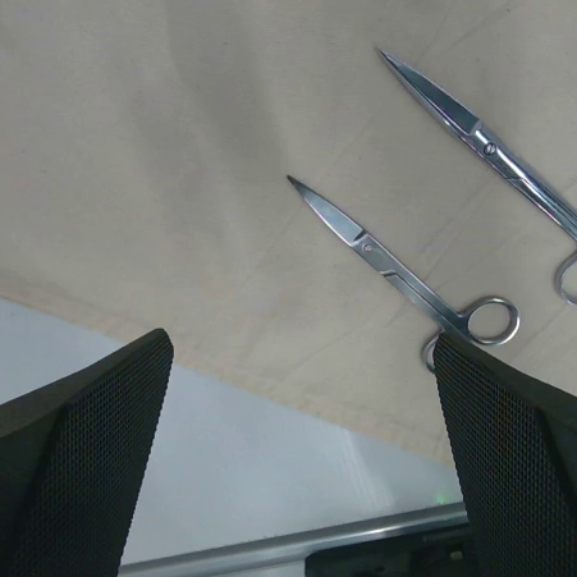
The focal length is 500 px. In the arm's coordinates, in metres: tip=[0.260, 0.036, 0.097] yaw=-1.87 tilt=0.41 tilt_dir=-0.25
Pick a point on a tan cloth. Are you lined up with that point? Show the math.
Tan cloth: pixel (101, 123)
Going straight down, the gripper lands at: (307, 238)
Offset right in the picture ≈ -0.083 m
Offset up in the picture ≈ 0.050 m
Picture right, in the arm's axes = (cos(yaw), sin(yaw)) = (cos(-1.87), sin(-1.87)) = (-0.295, -0.956)
Picture up, in the arm's axes = (-sin(yaw), cos(yaw)) = (0.956, -0.295)
Move = offset right × picture right + offset up × picture up = -0.083 × (-0.295, -0.956) + 0.050 × (0.956, -0.295) = (0.072, 0.065) m
New position = tip + move = (0.260, 0.036) + (0.072, 0.065) = (0.332, 0.101) m
Distance to move = √(0.072² + 0.065²) = 0.097 m
Lined up (within 0.02 m)? 0.097 ≥ 0.02, so no
